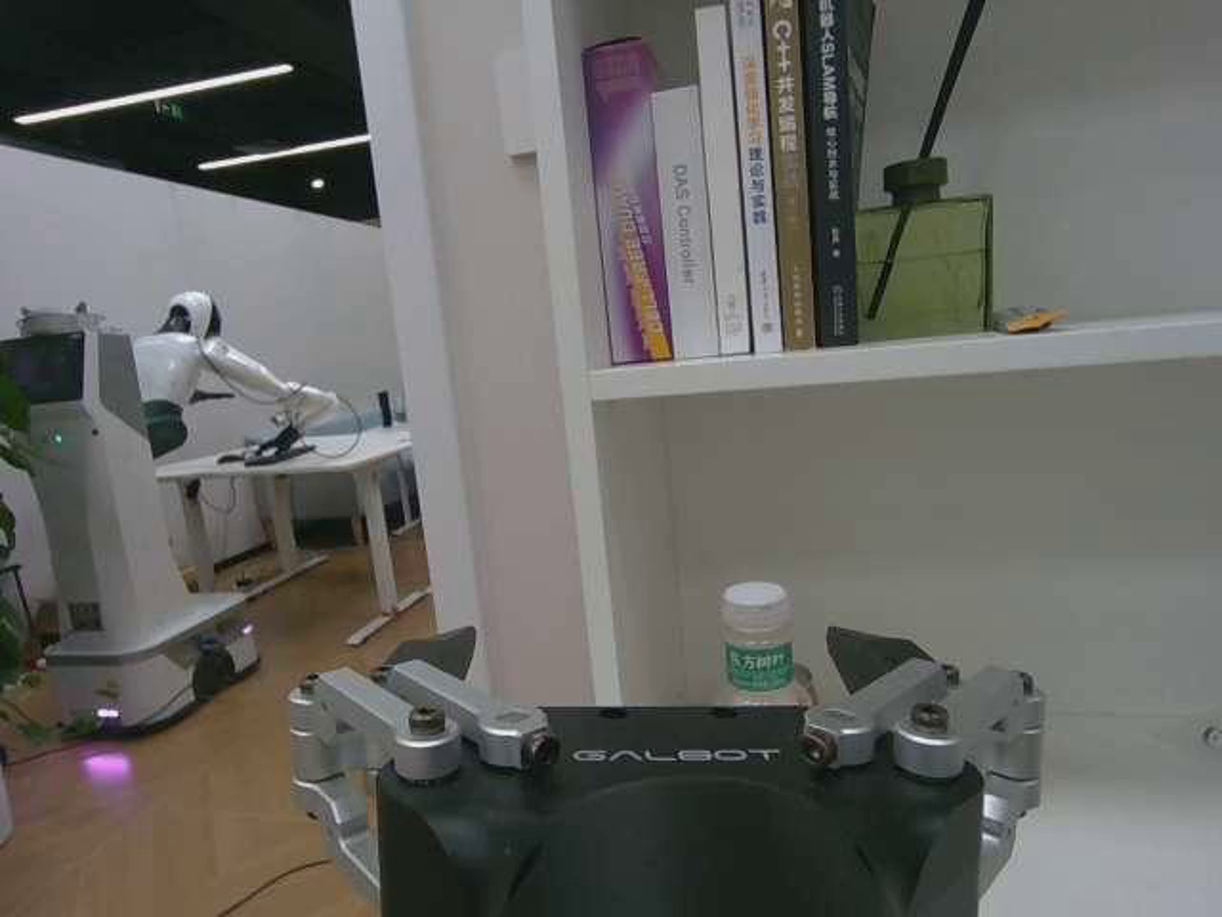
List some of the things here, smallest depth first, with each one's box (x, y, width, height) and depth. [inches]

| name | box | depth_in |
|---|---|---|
| book | [804, 0, 70, 348] | 17.1 |
| small orange object | [995, 309, 70, 25] | 17.2 |
| plastic bottle | [722, 583, 89, 122] | 17.5 |
| book | [764, 0, 53, 350] | 17.6 |
| book | [695, 6, 55, 349] | 17.9 |
| book | [729, 0, 54, 353] | 18.2 |
| book | [653, 86, 67, 273] | 18.3 |
| book | [582, 38, 90, 325] | 18.5 |
| green glass bottle | [855, 159, 138, 183] | 19.8 |
| green plant | [0, 367, 53, 372] | 76.0 |
| white robot | [0, 309, 258, 423] | 90.0 |
| white robot | [134, 292, 206, 172] | 101.4 |
| white table | [157, 426, 273, 220] | 128.6 |

